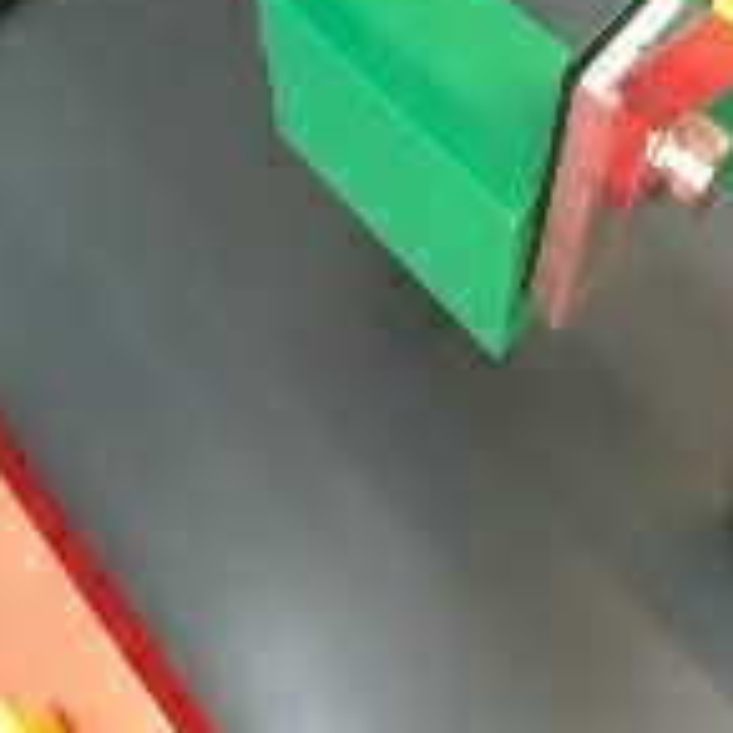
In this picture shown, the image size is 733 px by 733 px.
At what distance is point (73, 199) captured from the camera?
0.258 metres

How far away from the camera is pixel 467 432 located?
0.738ft

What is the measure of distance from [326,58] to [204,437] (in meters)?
0.107

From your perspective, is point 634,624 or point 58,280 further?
point 58,280

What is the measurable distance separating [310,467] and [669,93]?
140 mm

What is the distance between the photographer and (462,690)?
0.669ft

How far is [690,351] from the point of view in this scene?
0.749 ft

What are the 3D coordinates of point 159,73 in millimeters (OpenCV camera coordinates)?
(-73, -77, 273)

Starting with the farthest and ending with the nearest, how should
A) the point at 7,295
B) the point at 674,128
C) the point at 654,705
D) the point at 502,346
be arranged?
the point at 7,295
the point at 654,705
the point at 502,346
the point at 674,128

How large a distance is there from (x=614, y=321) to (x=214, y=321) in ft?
0.391

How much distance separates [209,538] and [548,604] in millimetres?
92

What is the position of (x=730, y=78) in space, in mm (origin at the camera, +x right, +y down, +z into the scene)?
(48, -29, 103)

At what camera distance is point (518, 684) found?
204mm

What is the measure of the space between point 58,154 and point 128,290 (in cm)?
5.1

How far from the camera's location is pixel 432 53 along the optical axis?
14.4cm

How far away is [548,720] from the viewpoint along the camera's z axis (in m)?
0.200

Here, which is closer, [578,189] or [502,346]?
[578,189]

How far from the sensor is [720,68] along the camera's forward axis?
0.339 ft

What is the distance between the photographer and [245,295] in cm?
24.3

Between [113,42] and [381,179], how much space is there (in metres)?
0.167

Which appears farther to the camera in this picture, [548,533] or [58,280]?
[58,280]

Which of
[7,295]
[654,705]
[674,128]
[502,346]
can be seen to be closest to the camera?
[674,128]

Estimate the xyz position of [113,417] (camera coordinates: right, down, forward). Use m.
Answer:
(-0.074, 0.011, 0.233)
